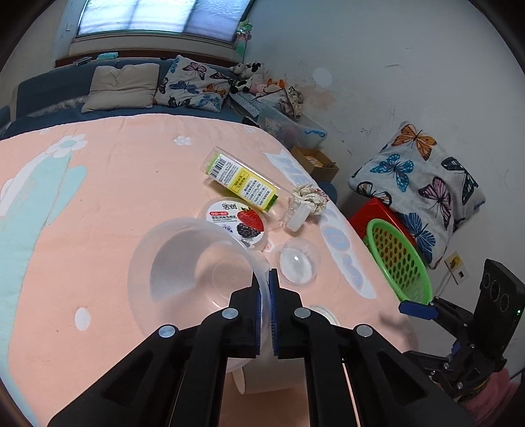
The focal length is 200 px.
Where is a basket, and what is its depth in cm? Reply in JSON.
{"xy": [396, 257], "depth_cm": 51.4}
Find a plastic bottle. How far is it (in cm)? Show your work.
Position in the image: (256, 189)
Edges: (206, 157), (304, 220)
Apparent size = sqrt((304 - 206)**2 + (220 - 157)**2) = 117 px
Real size ~ 16.5 cm
Distance from the camera = focal length * real size / apparent size = 200 * 16.5 / 117 = 28.2 cm
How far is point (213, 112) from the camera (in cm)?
142.0
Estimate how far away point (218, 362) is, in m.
0.05
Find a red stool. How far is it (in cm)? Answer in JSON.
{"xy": [374, 209], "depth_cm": 73.9}
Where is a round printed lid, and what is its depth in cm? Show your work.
Position in the image: (232, 214)
Edges: (210, 201), (267, 238)
Apparent size = sqrt((267 - 210)**2 + (238 - 201)**2) = 68 px
Real size ~ 8.7 cm
Distance from the camera = focal length * real size / apparent size = 200 * 8.7 / 68 = 25.6 cm
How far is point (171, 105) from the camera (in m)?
1.27
